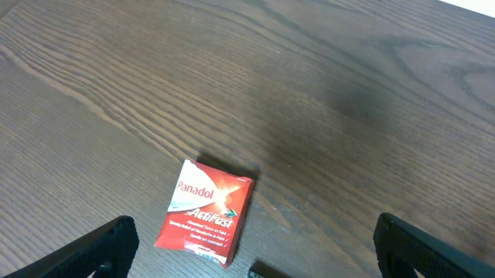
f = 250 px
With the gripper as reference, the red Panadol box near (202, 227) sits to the left.
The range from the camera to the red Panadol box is nine inches.
